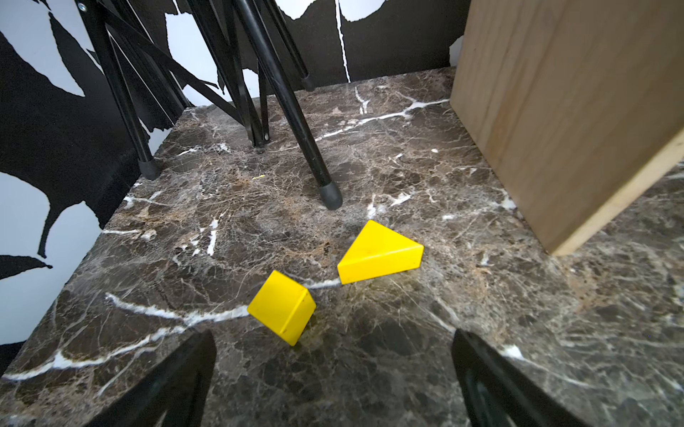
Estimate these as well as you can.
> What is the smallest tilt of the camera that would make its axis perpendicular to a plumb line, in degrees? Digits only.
51
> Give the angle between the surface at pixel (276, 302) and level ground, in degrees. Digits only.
8
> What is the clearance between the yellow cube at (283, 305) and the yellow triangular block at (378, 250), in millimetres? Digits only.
23
